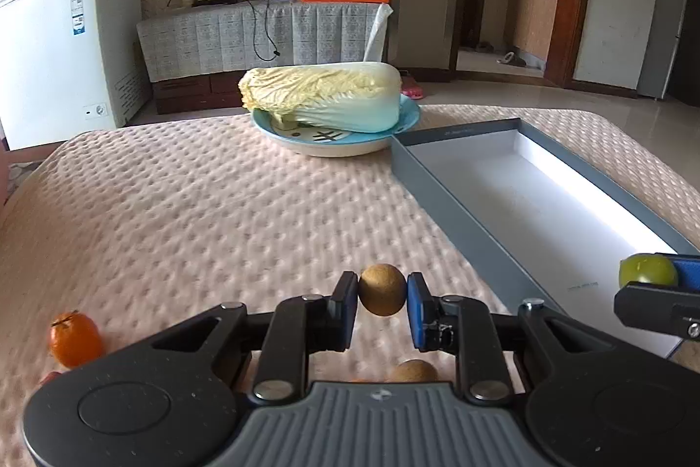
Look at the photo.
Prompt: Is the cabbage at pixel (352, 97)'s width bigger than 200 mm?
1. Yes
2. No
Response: 2. No

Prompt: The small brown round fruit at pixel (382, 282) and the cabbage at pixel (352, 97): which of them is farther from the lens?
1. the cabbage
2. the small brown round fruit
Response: 1. the cabbage

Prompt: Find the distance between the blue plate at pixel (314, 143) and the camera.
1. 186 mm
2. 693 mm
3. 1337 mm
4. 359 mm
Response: 4. 359 mm

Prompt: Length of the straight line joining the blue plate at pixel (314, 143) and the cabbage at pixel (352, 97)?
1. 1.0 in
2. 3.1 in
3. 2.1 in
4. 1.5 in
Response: 2. 3.1 in

